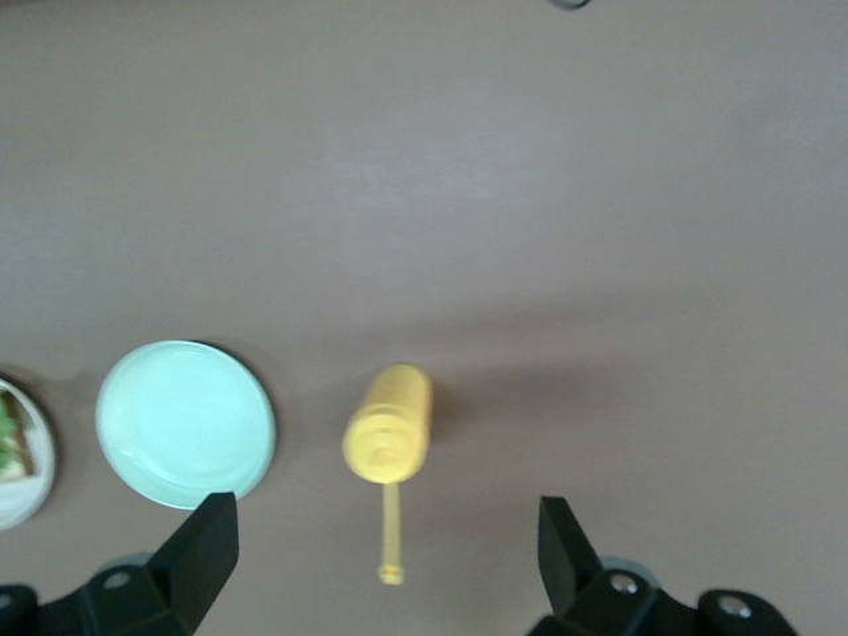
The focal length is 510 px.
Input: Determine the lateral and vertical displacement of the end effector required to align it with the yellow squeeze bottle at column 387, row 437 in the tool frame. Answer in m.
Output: Move the gripper 0.019 m to the left and 0.064 m down.
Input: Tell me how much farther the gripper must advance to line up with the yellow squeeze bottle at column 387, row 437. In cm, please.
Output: About 24.4 cm, forward only.
